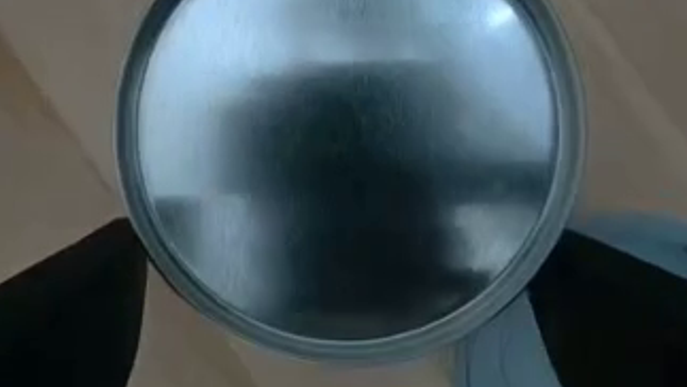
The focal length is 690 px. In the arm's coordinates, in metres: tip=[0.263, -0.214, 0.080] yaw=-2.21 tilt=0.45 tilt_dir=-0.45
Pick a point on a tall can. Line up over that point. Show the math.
Tall can: at (347, 128)
Going straight down, the gripper lands at: (353, 261)
Gap right in the image ≈ -0.001 m
Gap up in the image ≈ 0.019 m
Image right, in the arm's axes = (cos(yaw), sin(yaw)) = (cos(-2.21), sin(-2.21)) = (-0.597, -0.803)
Image up, in the arm's axes = (-sin(yaw), cos(yaw)) = (0.803, -0.597)
Move = gap right × image right + gap up × image up = -0.001 × (-0.597, -0.803) + 0.019 × (0.803, -0.597) = (0.016, -0.011) m
Target = tip + move = (0.263, -0.214) + (0.016, -0.011) = (0.279, -0.225) m
Length of the move = √(0.016² + (-0.011)²) = 0.019 m
Lined up already (within 0.02 m)? 0.019 < 0.02, so yes
